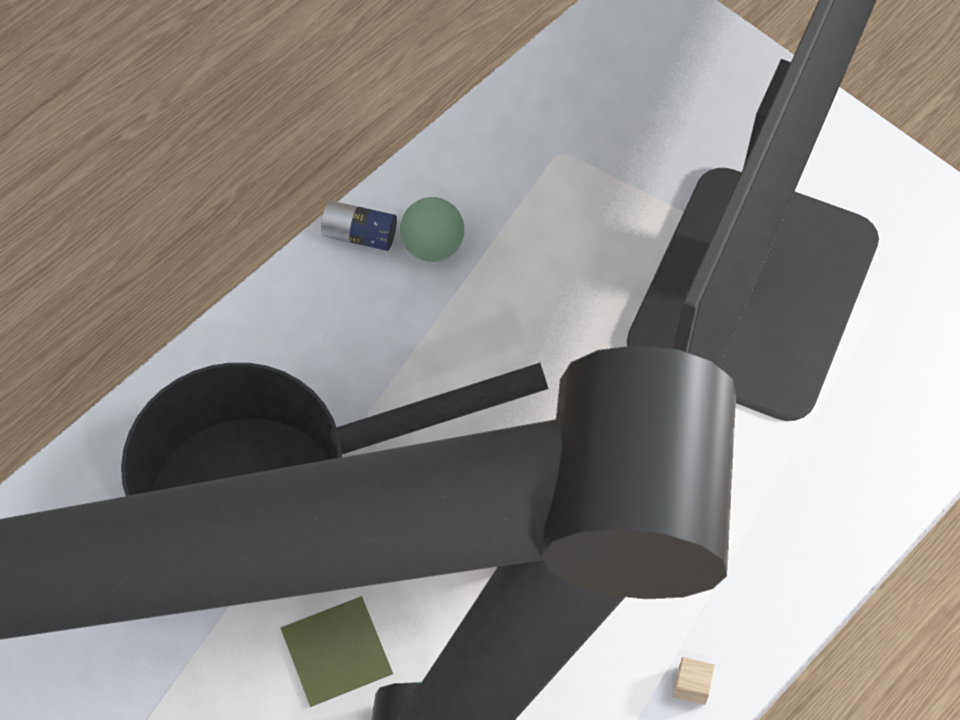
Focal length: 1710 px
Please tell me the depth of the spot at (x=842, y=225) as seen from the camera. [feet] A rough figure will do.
It's 5 ft away.
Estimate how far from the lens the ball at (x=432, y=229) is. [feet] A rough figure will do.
I'd estimate 5 ft.
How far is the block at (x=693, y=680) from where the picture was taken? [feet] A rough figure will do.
About 4 ft from the camera.
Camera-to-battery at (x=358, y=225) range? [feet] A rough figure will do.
Estimated at 5 ft.
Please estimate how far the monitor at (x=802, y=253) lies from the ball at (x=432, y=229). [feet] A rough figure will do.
They're about 1 ft apart.
